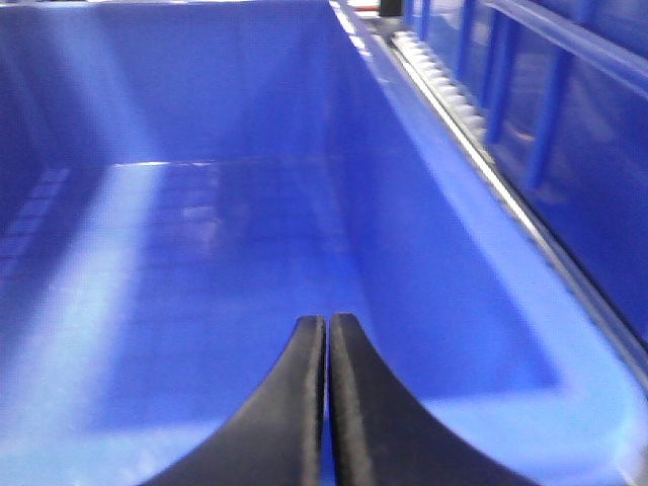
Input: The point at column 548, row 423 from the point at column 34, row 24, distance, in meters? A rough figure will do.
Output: 0.52 m.
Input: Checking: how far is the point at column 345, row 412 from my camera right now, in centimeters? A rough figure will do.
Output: 8 cm.
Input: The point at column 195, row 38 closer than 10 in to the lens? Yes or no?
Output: No.
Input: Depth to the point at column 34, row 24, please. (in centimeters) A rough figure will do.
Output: 46 cm.
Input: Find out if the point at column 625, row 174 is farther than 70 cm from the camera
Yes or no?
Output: No.
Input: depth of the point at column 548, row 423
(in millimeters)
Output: 123 mm.
